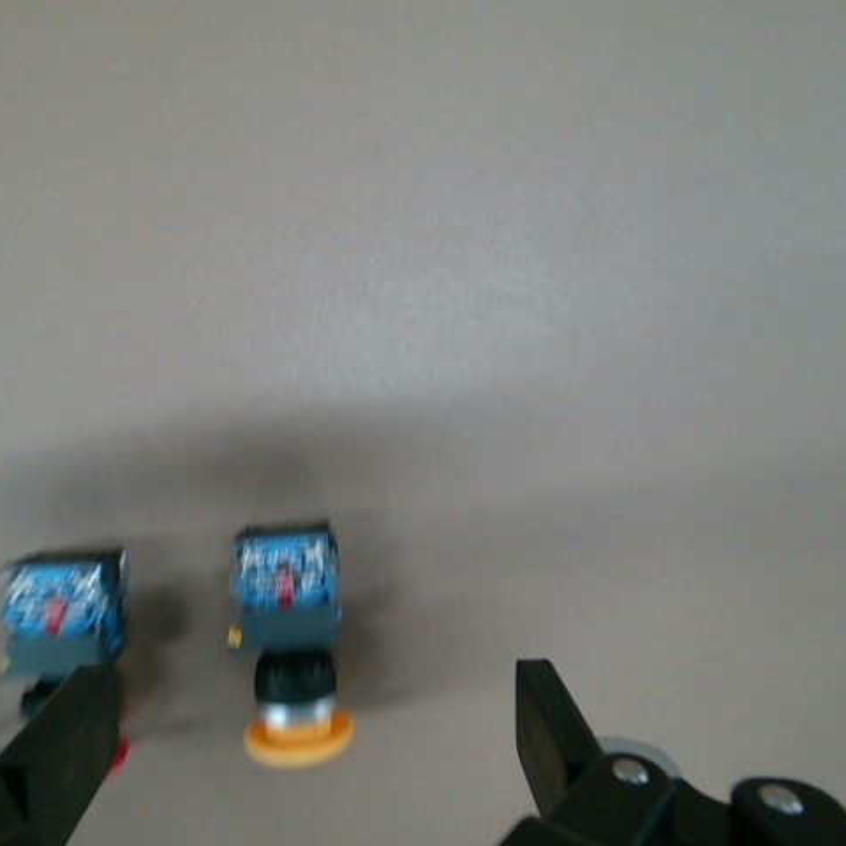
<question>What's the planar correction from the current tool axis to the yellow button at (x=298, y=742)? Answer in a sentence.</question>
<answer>The in-plane displacement from the gripper axis to the yellow button at (x=298, y=742) amounts to 10mm to the left and 58mm down.</answer>
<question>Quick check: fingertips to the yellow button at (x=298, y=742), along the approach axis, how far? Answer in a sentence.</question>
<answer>For the fingertips to be even with the yellow button at (x=298, y=742), the arm must advance 65mm.</answer>
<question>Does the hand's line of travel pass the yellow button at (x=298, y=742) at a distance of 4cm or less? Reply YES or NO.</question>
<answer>NO</answer>
